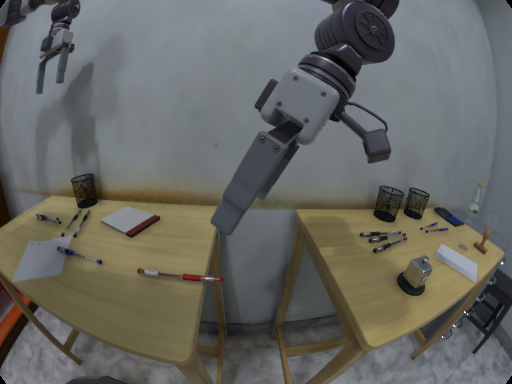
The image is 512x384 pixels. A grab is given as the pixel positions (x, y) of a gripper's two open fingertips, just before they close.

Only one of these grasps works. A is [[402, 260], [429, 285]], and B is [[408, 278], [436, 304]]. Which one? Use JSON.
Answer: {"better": "A", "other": "finger_hits_object"}

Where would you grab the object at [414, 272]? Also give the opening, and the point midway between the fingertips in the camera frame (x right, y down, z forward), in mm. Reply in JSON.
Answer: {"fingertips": [[401, 267], [434, 276]], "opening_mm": 77, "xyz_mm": [295, 146, 233]}

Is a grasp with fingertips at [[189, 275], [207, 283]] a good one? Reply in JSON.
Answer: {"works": false, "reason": "finger_hits_object"}

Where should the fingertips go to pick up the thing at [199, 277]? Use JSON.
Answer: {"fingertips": [[174, 287], [180, 268]]}

